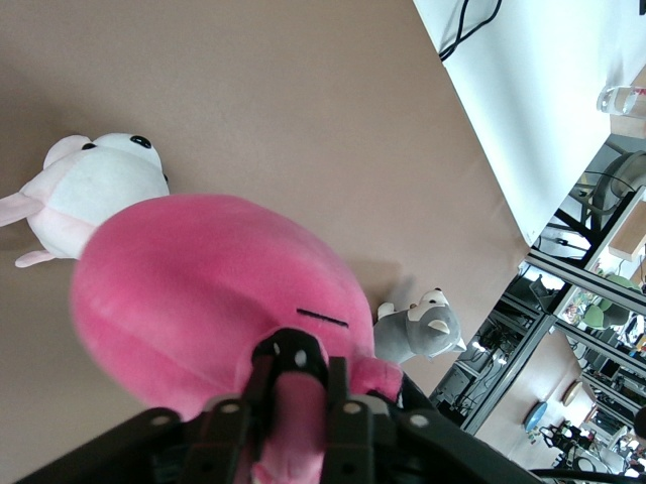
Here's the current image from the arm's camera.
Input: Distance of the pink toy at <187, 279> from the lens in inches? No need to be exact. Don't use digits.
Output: seven inches
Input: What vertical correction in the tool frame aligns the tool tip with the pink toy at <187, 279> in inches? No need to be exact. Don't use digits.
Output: two inches up
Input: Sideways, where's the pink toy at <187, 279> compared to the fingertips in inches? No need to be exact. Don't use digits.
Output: two inches to the left
